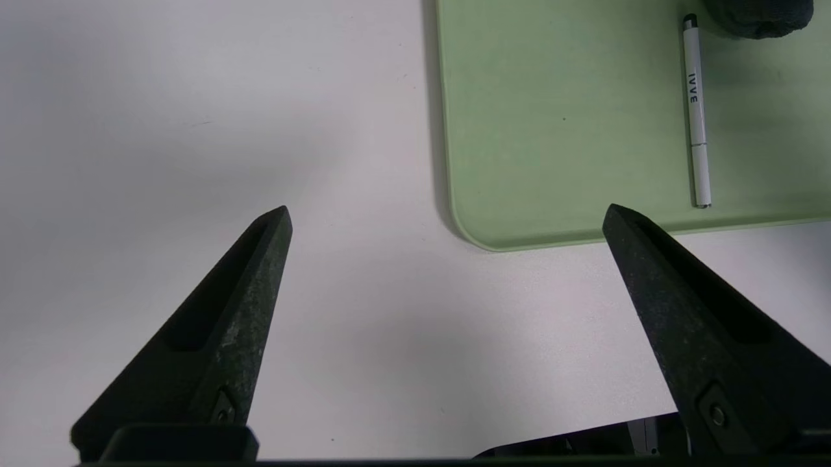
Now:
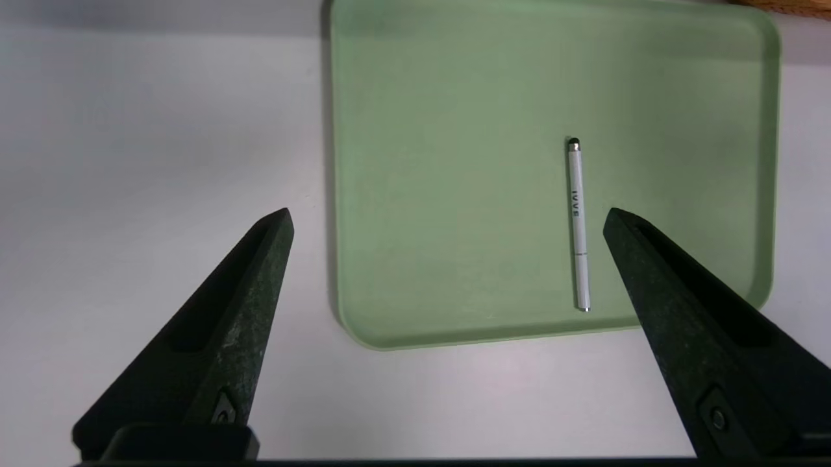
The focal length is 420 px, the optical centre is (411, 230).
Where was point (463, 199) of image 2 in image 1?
[574, 87]
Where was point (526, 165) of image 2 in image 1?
[639, 48]
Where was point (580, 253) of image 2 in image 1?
[700, 143]
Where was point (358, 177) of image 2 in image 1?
[465, 63]
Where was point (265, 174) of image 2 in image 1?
[368, 61]
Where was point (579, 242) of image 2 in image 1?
[698, 131]
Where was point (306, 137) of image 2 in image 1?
[408, 20]
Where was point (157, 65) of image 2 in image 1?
out of view
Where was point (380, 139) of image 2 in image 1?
[486, 21]
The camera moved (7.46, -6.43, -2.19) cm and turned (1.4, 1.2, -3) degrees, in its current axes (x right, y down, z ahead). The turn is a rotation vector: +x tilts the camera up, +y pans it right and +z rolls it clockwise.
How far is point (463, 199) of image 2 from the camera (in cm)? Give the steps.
In image 1: (574, 87)
Lens distortion: small
Without the rotation = (574, 87) rotated by (-1.4, -1.2, 3) degrees = (570, 108)
Parallax in x = 570 - 463 = 107 px
Pixels from centre = 570 - 411 = 159 px
Depth = (focal length * move right - pixels from centre * move ahead) / parallax = (420 * 7.46 - 159 * (-2.19)) / 107 = (3133.2 - (-348.21)) / 107 = 3481.41 / 107 = 32.5 cm
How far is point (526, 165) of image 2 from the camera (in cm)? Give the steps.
In image 1: (639, 48)
Lens distortion: small
Without the rotation = (639, 48) rotated by (-1.4, -1.2, 3) degrees = (634, 74)
Parallax in x = 634 - 526 = 108 px
Pixels from centre = 634 - 411 = 223 px
Depth = (focal length * move right - pixels from centre * move ahead) / parallax = (420 * 7.46 - 223 * (-2.19)) / 108 = (3133.2 - (-488.37)) / 108 = 3621.57 / 108 = 33.5 cm
